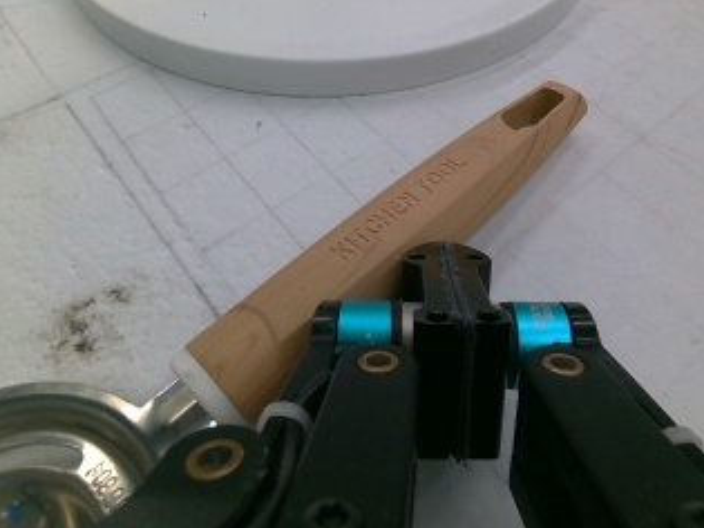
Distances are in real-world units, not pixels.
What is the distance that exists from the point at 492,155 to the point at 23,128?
0.134 metres

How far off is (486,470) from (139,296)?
85mm

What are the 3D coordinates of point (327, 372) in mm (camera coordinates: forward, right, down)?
(72, -3, 16)

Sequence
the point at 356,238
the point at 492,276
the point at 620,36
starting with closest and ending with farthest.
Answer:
the point at 356,238 → the point at 492,276 → the point at 620,36

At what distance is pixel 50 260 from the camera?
0.123 metres

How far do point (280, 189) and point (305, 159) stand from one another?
1.2 cm

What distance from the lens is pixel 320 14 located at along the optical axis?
0.492 ft

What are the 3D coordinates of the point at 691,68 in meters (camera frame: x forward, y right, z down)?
(0.148, 0.111, -0.064)

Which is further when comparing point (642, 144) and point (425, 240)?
point (642, 144)

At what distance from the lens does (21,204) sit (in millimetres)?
133

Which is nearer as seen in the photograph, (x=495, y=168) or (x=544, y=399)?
(x=544, y=399)

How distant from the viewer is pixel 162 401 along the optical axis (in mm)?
104

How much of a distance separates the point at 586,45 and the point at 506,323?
132mm

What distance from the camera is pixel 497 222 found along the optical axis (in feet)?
0.399

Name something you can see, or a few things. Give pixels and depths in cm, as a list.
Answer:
- utensil [392, 231]: 9.2 cm

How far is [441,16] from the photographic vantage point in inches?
5.82

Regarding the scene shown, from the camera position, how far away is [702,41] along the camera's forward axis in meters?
0.154

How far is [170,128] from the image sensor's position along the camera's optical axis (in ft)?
0.475
